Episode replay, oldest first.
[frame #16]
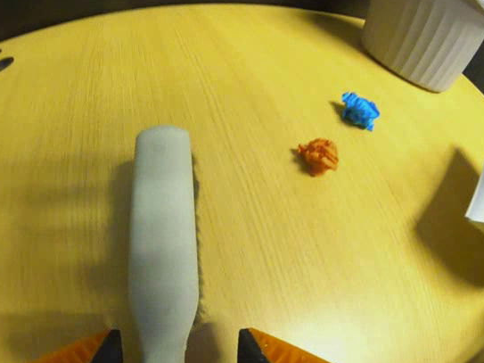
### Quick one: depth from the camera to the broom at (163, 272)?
116 mm

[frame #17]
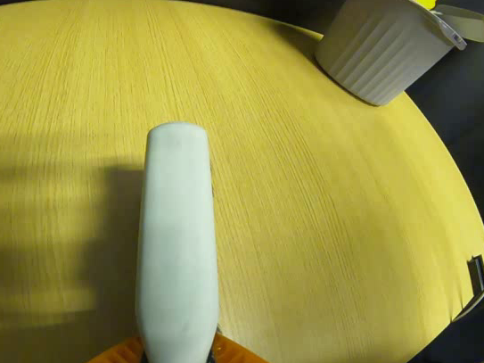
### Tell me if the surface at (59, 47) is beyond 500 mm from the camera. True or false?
false

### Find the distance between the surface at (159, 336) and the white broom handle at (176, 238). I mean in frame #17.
46 mm

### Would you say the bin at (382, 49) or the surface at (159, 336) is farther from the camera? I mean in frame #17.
the bin at (382, 49)

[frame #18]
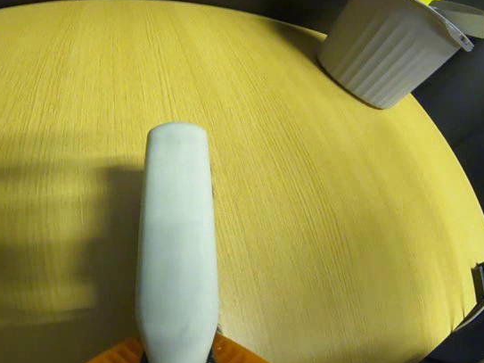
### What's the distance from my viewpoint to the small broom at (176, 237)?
112 mm

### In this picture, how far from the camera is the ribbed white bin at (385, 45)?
304 mm

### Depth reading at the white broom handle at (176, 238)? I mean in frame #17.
111 mm

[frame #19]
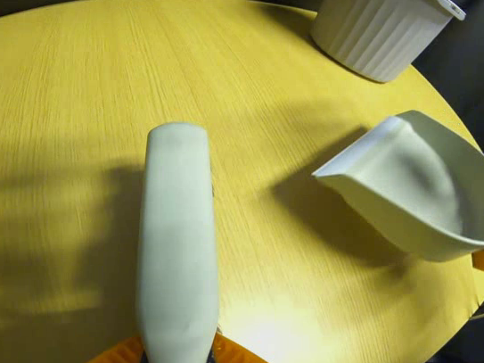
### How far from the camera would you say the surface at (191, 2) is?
358 mm

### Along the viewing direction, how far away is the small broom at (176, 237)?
110 mm

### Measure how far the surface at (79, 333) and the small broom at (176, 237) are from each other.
107 mm

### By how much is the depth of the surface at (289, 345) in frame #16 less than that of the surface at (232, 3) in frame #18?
302 mm

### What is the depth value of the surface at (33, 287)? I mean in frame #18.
125 mm

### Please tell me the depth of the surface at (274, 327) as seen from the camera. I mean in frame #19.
172 mm

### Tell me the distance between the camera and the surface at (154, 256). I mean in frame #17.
106 mm

